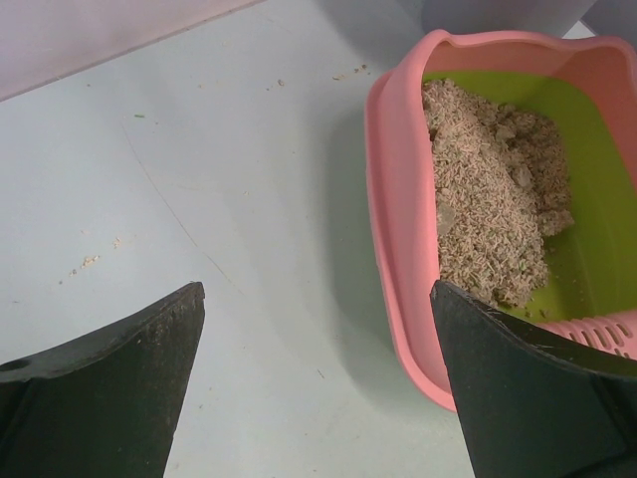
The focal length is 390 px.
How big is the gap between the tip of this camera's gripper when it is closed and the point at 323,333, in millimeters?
258

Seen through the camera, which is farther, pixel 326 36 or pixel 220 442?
pixel 326 36

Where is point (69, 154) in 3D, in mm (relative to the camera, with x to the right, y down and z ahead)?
(-288, -99, 438)

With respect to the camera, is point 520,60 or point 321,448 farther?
point 520,60

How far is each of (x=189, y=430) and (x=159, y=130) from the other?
13.03 inches

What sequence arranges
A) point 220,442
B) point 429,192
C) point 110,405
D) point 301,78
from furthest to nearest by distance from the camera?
point 301,78 > point 220,442 > point 429,192 > point 110,405

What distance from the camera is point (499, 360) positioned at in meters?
0.094

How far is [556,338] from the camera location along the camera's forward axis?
3.57 inches

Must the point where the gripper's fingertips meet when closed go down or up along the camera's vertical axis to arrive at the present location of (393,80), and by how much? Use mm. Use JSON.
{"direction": "up", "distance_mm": 170}

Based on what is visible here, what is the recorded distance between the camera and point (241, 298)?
0.401 meters

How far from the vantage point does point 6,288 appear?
382mm

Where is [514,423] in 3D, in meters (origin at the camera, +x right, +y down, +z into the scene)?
(0.043, 0.041, 0.087)

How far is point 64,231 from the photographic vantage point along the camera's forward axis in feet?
1.337

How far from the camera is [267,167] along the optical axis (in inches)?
17.96

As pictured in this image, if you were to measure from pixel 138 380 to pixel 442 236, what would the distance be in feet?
1.217

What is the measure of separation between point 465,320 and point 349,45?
0.516 m

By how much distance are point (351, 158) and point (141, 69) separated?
291 mm

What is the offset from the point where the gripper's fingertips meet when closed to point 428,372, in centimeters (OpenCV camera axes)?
(8.6, 8.6, 15.8)

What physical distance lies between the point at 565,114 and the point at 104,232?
54.3cm

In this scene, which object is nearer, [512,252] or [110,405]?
[110,405]

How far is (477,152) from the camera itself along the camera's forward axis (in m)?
0.436

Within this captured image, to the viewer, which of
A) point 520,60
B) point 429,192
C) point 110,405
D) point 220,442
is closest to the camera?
point 110,405

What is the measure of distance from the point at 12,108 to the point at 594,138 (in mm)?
672

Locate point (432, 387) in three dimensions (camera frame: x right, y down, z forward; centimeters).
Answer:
(8.8, 11.6, 30.8)

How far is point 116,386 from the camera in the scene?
8.7 cm

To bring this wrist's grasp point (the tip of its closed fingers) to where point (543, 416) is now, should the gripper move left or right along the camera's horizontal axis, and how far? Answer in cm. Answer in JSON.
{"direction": "right", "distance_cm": 4.5}

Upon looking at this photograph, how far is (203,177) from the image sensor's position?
444mm
